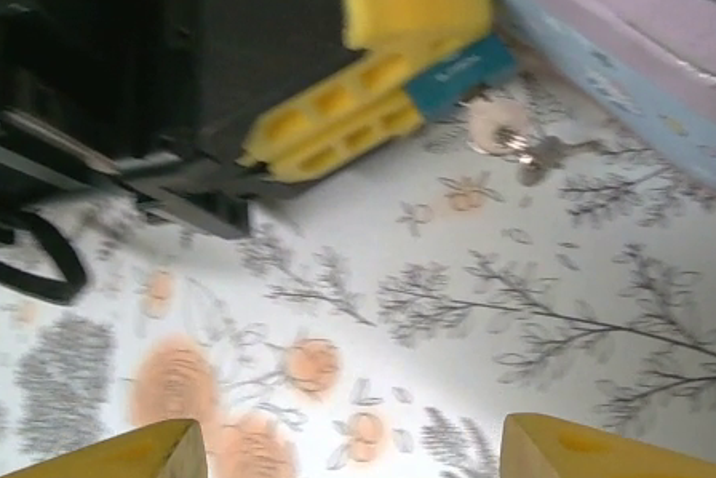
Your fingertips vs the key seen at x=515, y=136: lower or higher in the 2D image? lower
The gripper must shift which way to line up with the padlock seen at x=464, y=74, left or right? right
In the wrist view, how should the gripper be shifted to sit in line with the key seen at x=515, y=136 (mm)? 48 millimetres right; 15 millimetres up
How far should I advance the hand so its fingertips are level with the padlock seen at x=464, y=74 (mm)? about 69 millimetres
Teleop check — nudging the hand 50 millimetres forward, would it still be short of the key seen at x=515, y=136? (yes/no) yes
